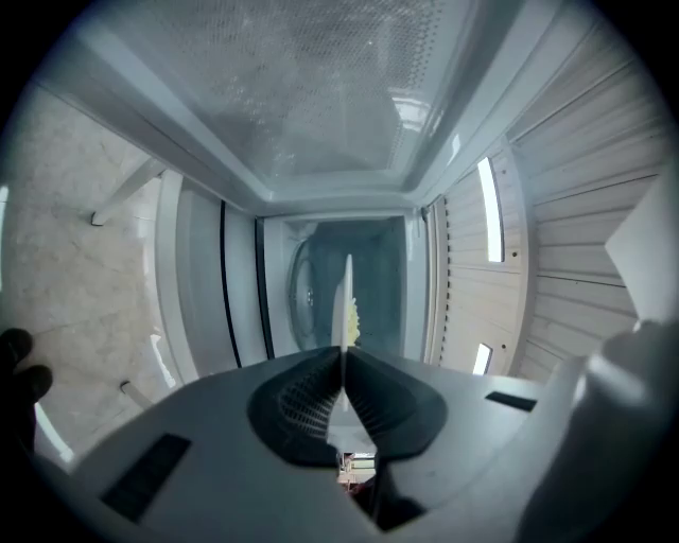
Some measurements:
Does the spot at pixel <440, 313> sit beyond the 1 meter mark from the camera? Answer: yep
i need the depth for the spot at pixel <480, 279>
(Unit: m) Answer: 1.70 meters
Give me the depth of the spot at pixel <434, 239>. (Unit: m) Answer: 2.45 meters
Where along the depth axis is the spot at pixel <470, 175>, counting from the camera? (Unit: m) Answer: 1.59 meters
the spot at pixel <474, 296> further than 1 meter from cam Answer: yep
Is the spot at pixel <477, 275> more than 0.8 meters from where the picture was taken? Answer: yep
the depth at the spot at pixel <464, 354>? (Unit: m) Answer: 1.94 meters
In three-dimensional space, how far apart are the spot at pixel <474, 296> and the spot at pixel <440, 313>? (Unit: m) Answer: 0.81 meters
